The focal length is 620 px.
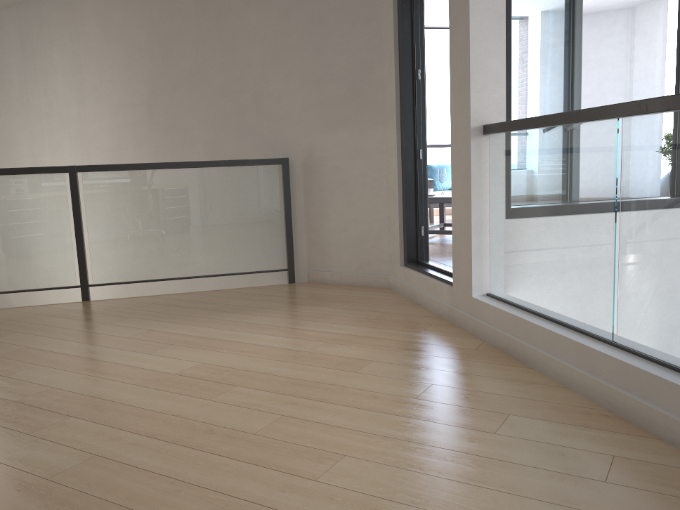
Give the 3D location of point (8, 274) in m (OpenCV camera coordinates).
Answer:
(-2.40, 0.14, 4.53)

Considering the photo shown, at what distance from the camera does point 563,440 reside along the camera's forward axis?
2.03m

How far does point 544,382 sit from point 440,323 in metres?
1.06

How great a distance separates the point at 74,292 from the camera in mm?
6661

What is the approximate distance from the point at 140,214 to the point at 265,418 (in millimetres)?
2830

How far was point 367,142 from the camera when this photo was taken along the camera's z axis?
4616 millimetres

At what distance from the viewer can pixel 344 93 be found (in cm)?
466

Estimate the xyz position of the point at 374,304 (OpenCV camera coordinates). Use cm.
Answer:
(23, 33, 414)

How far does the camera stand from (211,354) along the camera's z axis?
3163 millimetres

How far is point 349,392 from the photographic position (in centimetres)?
255

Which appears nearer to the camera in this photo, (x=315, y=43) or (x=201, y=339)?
(x=201, y=339)

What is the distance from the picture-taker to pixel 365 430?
2.17 m

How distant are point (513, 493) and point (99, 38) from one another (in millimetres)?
5696

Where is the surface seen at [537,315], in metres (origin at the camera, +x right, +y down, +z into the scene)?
(0.91, 0.28, 2.86)

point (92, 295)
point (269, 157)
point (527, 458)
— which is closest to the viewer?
point (527, 458)

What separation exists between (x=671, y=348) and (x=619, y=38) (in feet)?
7.12

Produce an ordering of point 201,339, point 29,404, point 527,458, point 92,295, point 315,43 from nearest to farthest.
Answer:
point 527,458
point 29,404
point 201,339
point 315,43
point 92,295

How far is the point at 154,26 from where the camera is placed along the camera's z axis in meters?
5.53

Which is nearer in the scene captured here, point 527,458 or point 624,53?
point 527,458

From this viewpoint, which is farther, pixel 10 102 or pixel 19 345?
pixel 10 102

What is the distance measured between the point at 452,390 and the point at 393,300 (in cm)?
175

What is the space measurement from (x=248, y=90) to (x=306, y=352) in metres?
2.76

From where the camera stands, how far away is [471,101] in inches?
125
